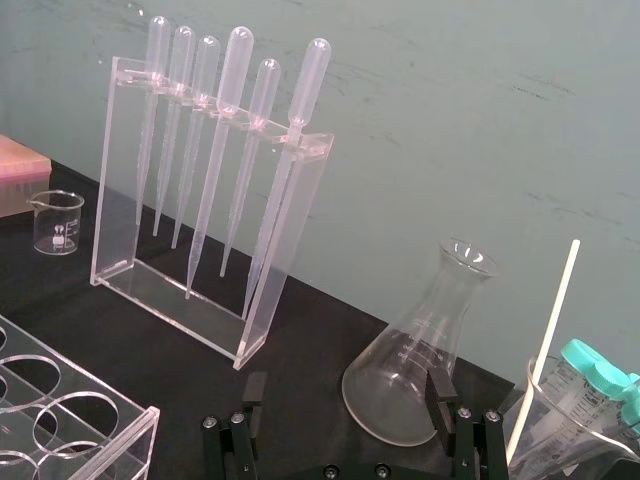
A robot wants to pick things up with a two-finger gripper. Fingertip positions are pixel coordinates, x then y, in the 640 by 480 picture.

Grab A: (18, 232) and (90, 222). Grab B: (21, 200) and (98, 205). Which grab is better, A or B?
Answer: A

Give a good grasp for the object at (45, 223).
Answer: [[13, 226], [94, 228]]

